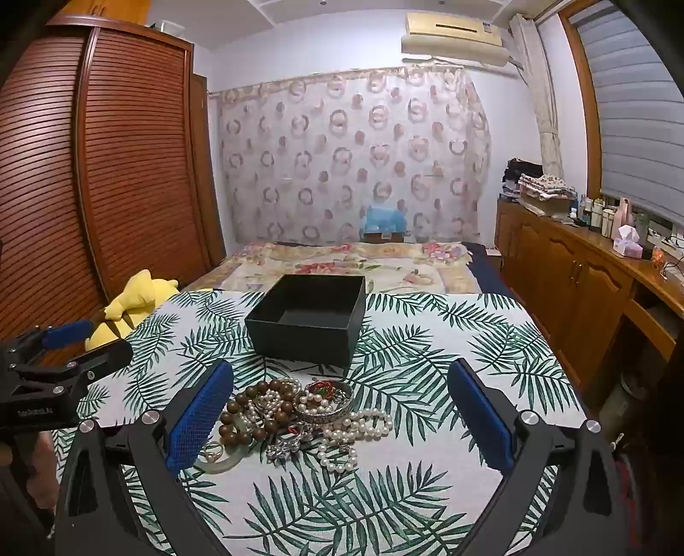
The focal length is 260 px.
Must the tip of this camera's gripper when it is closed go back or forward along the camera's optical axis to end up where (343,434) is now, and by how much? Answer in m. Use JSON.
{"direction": "forward", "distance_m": 0.079}

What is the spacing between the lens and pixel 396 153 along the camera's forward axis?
6.149 feet

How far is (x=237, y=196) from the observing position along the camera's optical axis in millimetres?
2184

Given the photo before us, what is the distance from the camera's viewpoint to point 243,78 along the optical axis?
168.3 centimetres

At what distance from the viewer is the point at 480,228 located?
199.2 cm

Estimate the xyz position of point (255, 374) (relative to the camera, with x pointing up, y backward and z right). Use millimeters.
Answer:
(-105, -297, -104)

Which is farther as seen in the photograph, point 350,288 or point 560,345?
point 560,345

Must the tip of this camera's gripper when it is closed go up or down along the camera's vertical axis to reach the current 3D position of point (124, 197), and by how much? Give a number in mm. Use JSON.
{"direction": "up", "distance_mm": 413}

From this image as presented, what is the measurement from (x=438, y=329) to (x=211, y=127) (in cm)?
256.7

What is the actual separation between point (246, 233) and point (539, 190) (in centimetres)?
241.0

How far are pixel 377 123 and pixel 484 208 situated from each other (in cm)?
112.3

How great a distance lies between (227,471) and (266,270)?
1231mm

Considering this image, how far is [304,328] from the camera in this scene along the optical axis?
28.5 centimetres

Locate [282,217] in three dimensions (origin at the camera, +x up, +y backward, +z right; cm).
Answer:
(62.5, -222.4, -50.8)

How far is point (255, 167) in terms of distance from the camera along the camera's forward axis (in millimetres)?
2045

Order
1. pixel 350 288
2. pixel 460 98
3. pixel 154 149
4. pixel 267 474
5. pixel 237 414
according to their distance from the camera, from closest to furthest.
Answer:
pixel 267 474 < pixel 237 414 < pixel 350 288 < pixel 154 149 < pixel 460 98

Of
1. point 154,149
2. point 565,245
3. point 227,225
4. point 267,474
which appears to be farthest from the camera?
point 227,225

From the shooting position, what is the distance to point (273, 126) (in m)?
1.870

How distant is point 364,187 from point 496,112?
4.430ft

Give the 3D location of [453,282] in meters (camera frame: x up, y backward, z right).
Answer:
(0.029, -1.084, 0.497)

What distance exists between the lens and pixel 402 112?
1.700 meters

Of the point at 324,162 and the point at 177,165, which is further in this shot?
the point at 324,162

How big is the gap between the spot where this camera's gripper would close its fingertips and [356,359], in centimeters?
19.0

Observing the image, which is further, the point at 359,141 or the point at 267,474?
the point at 359,141

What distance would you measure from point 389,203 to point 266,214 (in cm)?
108.3

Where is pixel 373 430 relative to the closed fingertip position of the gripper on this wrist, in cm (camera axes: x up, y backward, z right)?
(-9.2, -8.4, 2.9)

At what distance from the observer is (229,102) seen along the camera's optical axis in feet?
5.850
